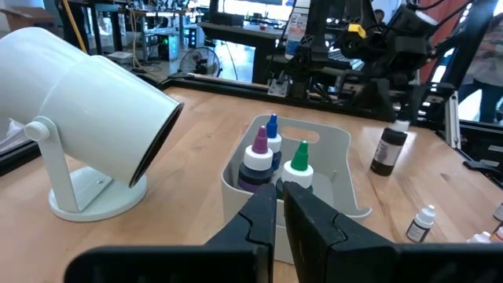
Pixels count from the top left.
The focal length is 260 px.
Ignoring sideways offset, the blue-tipped bottle at (x=275, y=138) is ahead of the fingertips along the gripper's pointing direction by 7 inches.
